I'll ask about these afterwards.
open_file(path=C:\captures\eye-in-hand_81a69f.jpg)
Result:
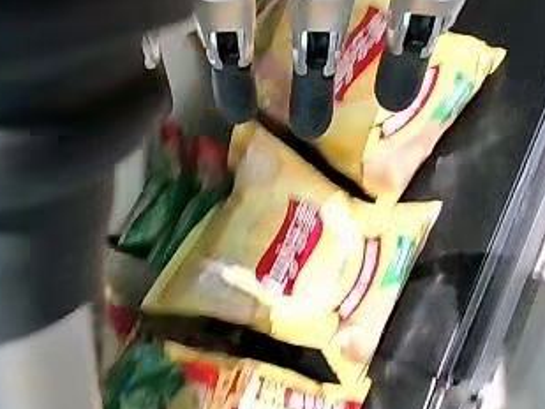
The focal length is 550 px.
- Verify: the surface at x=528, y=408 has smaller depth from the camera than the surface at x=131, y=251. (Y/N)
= N.
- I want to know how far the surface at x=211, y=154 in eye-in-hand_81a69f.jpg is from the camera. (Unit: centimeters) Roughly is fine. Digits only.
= 49
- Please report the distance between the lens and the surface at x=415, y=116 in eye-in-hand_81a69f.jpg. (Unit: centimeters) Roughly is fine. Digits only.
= 53
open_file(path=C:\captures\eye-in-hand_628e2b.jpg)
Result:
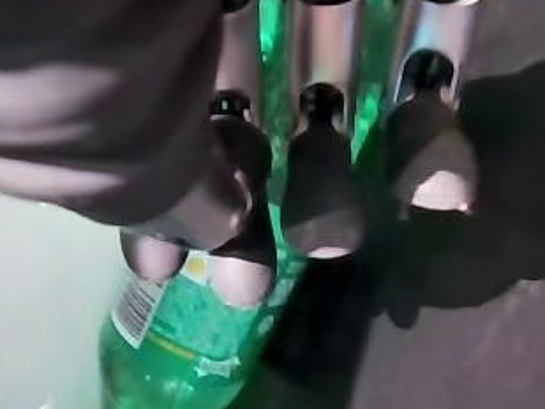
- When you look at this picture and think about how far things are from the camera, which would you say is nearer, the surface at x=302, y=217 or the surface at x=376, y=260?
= surface at x=302, y=217
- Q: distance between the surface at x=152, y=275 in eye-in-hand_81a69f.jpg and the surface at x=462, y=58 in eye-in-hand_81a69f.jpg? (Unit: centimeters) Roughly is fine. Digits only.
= 35
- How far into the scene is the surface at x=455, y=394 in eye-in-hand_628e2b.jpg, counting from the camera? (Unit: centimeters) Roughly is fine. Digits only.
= 16
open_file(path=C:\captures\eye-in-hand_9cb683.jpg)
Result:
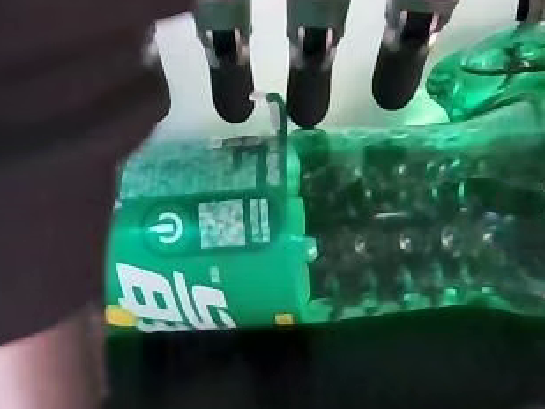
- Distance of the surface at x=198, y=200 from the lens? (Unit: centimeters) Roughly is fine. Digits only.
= 16
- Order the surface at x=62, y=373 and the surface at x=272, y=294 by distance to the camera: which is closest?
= surface at x=62, y=373
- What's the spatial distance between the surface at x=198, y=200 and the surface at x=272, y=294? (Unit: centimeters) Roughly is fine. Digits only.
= 4
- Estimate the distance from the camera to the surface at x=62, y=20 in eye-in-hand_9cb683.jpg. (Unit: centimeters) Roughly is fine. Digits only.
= 5
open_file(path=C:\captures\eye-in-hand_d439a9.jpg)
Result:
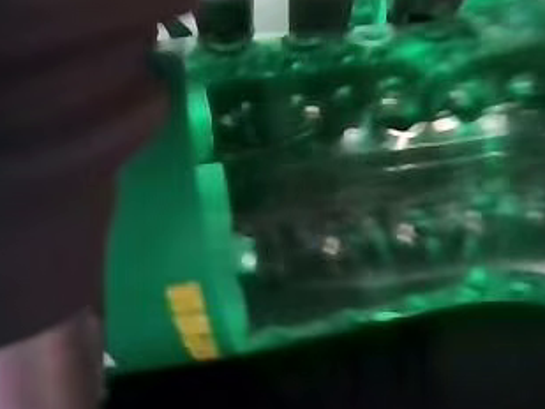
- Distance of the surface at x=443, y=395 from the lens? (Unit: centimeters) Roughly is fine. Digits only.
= 12
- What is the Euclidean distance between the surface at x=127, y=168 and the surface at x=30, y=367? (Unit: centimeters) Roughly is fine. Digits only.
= 4
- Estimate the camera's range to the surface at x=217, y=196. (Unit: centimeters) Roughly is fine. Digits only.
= 10
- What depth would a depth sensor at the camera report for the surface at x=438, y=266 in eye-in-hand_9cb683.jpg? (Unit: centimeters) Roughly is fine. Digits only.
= 16
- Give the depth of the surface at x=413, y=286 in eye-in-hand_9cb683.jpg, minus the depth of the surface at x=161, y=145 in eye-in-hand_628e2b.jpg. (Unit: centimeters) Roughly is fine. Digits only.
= 10
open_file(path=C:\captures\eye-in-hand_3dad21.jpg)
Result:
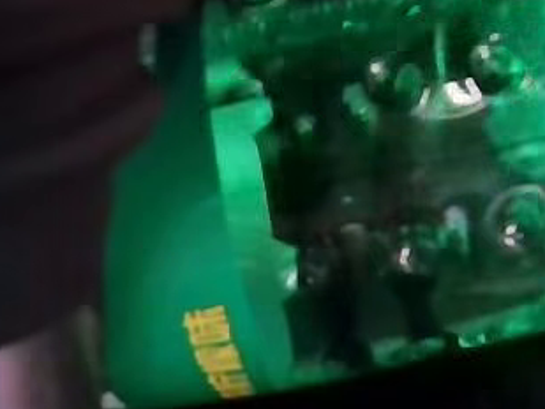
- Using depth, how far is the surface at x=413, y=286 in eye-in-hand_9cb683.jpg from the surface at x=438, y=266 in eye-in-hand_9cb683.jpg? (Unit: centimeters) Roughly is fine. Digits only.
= 1
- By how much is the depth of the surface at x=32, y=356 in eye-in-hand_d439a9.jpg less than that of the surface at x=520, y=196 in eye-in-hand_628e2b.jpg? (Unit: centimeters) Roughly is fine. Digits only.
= 11
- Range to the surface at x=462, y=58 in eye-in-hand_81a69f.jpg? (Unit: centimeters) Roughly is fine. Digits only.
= 54
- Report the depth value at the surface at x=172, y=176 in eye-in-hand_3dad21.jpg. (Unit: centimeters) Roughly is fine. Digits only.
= 8
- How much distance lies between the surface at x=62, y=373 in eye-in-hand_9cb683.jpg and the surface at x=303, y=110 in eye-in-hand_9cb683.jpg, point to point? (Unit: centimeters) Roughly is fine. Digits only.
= 12
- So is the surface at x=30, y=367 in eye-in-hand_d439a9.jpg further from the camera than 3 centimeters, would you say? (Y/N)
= Y.
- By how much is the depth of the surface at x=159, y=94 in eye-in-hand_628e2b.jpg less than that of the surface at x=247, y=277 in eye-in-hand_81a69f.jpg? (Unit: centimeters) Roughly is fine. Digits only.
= 40
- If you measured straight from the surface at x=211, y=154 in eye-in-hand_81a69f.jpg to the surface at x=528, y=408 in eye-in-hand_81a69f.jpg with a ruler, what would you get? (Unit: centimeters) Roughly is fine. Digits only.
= 43
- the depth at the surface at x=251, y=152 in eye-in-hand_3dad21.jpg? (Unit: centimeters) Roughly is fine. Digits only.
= 8
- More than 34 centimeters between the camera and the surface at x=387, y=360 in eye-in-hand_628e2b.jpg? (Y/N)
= N.
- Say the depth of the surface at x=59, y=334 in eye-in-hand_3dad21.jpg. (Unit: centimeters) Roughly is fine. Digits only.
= 6
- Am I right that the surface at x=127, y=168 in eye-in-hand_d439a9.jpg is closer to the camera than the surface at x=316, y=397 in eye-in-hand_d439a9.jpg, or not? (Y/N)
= Y.
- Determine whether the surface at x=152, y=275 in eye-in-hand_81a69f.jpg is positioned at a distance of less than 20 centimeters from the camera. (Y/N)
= N.
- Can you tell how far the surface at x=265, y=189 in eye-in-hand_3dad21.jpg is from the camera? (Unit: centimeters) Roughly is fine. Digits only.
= 8
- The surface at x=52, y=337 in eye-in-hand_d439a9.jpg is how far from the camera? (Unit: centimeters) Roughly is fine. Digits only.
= 6
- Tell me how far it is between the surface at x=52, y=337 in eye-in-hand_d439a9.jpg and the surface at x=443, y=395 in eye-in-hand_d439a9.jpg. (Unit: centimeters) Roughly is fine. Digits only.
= 9
